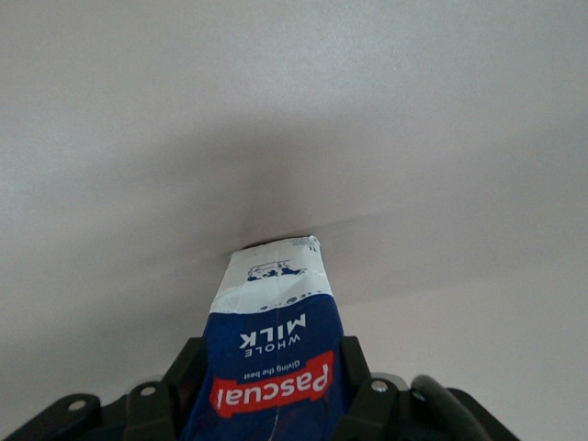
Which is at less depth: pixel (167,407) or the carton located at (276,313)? Pixel (167,407)
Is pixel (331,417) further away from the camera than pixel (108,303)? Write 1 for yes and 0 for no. 0
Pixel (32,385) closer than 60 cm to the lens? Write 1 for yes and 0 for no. 1
